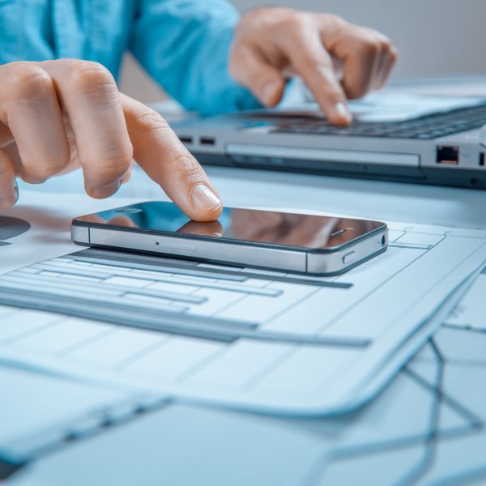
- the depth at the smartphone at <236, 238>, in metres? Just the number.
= 0.393
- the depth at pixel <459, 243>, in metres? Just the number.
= 0.425
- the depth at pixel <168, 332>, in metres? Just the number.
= 0.331
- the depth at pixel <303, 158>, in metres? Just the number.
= 0.584
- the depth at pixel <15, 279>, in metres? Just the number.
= 0.377
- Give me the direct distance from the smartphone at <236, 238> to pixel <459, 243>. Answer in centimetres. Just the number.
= 9.7
